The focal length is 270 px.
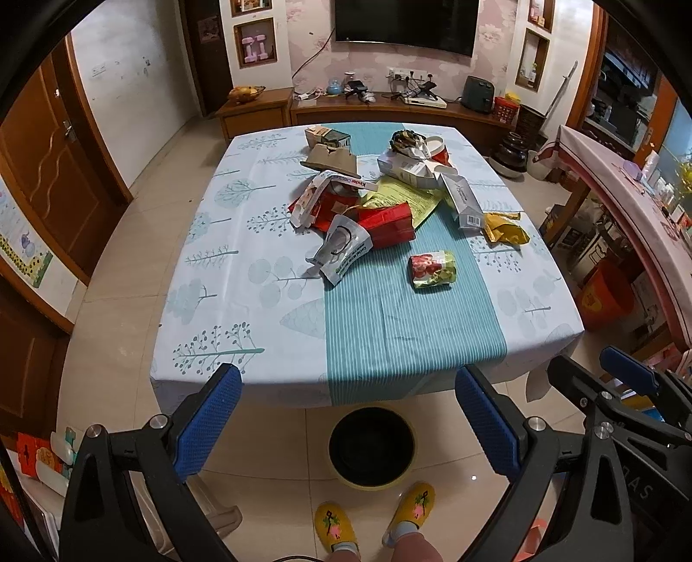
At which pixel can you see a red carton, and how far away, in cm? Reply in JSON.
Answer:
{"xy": [387, 225], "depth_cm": 33.4}

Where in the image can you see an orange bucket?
(608, 294)

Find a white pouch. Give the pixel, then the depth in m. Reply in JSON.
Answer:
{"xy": [340, 253], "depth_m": 0.336}

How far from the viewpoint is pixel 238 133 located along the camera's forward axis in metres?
1.433

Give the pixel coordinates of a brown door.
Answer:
(52, 173)

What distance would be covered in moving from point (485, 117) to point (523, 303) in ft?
6.538

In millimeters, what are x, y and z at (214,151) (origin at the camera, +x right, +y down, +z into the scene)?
(-1138, -1234, 1885)

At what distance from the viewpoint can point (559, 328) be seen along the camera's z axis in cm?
29.9

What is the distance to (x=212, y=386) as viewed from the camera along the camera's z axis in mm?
86

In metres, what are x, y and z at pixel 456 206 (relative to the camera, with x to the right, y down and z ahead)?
(0.173, -0.133, 0.373)

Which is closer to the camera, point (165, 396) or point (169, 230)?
point (165, 396)

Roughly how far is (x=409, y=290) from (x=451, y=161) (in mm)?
363

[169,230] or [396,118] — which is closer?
[169,230]

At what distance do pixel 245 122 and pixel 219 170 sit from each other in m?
1.245

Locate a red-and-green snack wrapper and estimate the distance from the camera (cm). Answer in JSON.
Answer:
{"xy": [433, 269], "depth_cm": 32.8}

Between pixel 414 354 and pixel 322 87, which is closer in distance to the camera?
pixel 414 354

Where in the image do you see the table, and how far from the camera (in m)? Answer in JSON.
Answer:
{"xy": [242, 311], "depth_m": 0.323}

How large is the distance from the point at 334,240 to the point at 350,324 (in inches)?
4.39

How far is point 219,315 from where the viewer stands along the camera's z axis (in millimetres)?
319

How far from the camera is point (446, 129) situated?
0.624 m

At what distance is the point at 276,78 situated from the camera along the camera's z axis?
1.423m

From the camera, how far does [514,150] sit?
1485 millimetres

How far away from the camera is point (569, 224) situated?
100.9cm
